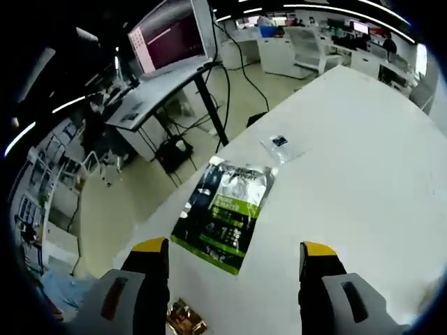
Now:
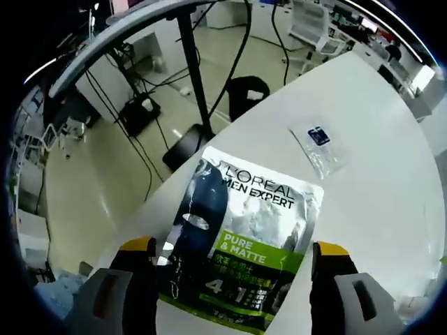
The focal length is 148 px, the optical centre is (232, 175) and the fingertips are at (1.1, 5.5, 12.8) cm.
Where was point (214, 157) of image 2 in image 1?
[216, 161]
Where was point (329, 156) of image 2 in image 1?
[287, 151]
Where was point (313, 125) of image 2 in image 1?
[277, 135]
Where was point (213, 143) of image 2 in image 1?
[216, 154]
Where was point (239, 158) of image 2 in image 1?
[229, 160]
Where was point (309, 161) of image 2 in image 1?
[270, 156]
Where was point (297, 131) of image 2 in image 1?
[264, 141]
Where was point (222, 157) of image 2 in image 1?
[220, 161]
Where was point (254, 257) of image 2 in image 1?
[232, 207]
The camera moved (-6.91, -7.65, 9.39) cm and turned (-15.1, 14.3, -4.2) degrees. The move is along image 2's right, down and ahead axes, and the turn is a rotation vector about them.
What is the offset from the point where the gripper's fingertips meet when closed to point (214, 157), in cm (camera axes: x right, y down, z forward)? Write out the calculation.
In image 1: (216, 161)
Lens distortion: small
Without the rotation = (216, 161) rotated by (15.1, -14.3, 4.2) degrees = (177, 114)
Disparity in y = 114 - 157 = -43 px
Pixels from centre = 114 - 175 = -61 px
Depth = (focal length * move down - pixels from centre * move ahead) / disparity = (148 * (-7.65) - (-61) * 9.39) / (-43) = (-1132.2 - (-572.79)) / (-43) = -559.41 / (-43) = 13.0 cm
Right of the camera = (x - centre x) * depth / focal length = (214 - 232) * 13.0 / 148 = -1.6 cm
Down from the camera = (y - centre y) * depth / focal length = (157 - 175) * 13.0 / 148 = -1.6 cm
From the fingertips = (right, down, depth) - fingertips = (-1.6, -1.6, 13.0) - (1.1, 5.5, 12.8) = (-2.7, -7.1, 0.2) cm
If I closed now, would that point be between the fingertips? no
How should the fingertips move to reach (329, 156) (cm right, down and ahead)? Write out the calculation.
In image 1: (287, 151)
Lens distortion: too large to triangulate
Depth ≈ 13.7 cm
Right of the camera ≈ 10.6 cm
Down from the camera ≈ -2.0 cm
From the fingertips = (right, down, depth) - fingertips = (10.6, -2.0, 13.7) - (1.1, 5.5, 12.8) = (9.5, -7.5, 0.9) cm
If I closed now, would that point be between the fingertips? no
